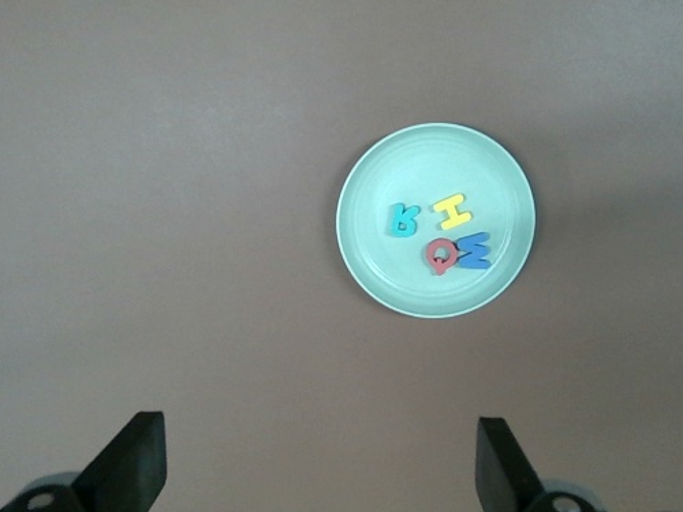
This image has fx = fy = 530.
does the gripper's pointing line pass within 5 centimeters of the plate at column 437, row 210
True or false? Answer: False.
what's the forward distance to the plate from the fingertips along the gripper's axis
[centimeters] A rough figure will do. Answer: 39
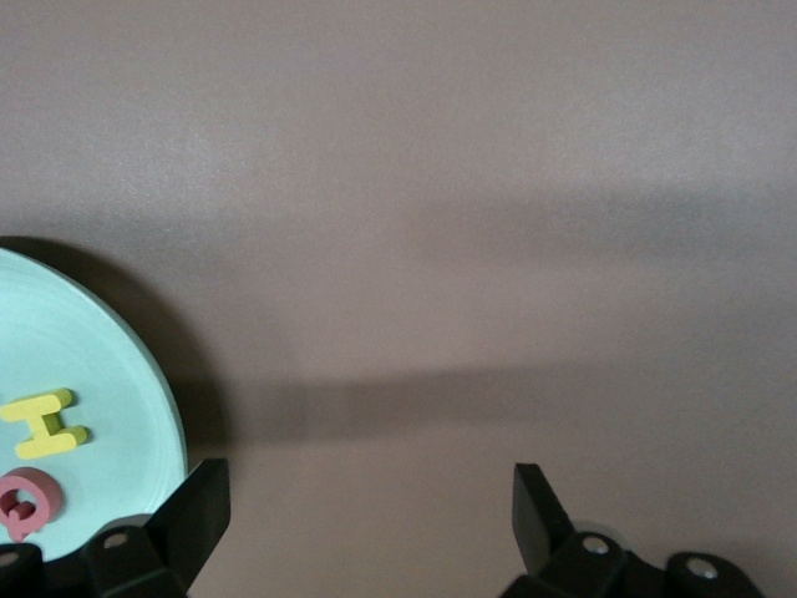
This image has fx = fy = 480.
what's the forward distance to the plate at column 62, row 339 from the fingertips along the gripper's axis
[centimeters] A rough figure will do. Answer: 7
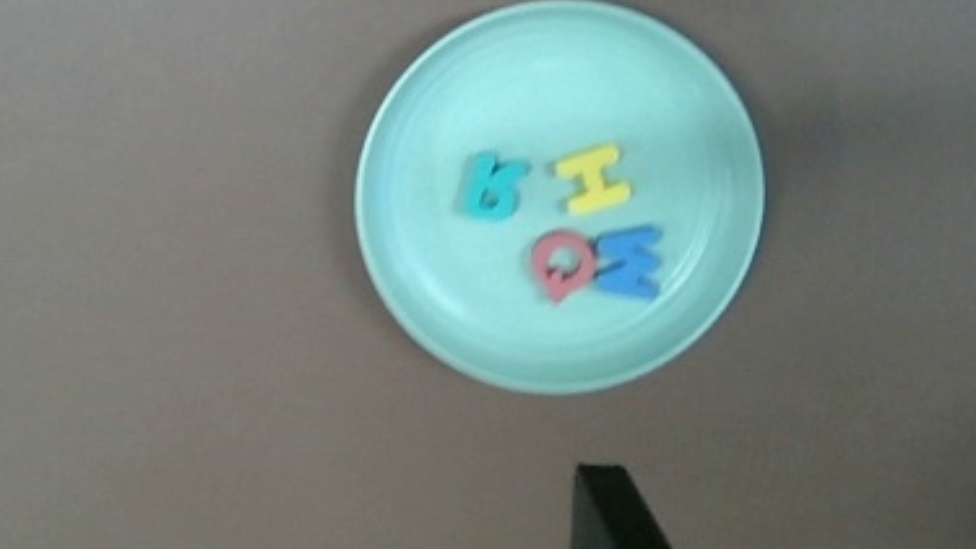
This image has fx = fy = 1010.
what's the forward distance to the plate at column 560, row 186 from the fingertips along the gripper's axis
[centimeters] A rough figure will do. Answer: 36
